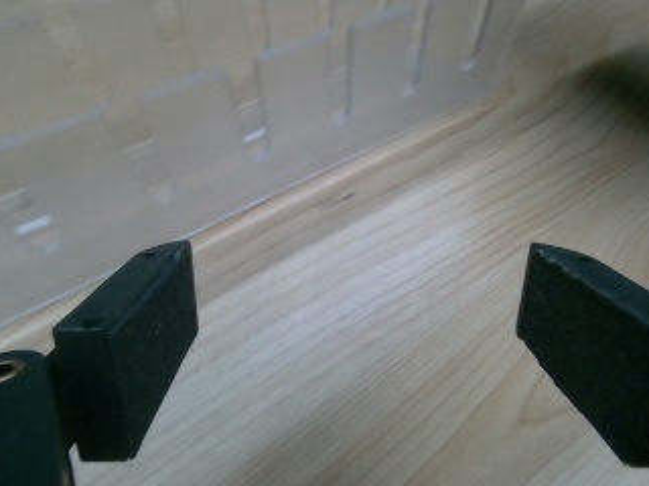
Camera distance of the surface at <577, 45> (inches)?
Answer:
About 11.2 in from the camera.
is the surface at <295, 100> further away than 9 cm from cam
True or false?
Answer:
True.
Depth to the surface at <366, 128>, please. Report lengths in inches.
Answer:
Somewhere near 7.7 in.
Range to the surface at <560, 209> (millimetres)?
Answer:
195 mm.
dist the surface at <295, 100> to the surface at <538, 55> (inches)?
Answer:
About 7.8 in apart.
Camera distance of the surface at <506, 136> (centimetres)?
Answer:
I'd say 22.5 cm.
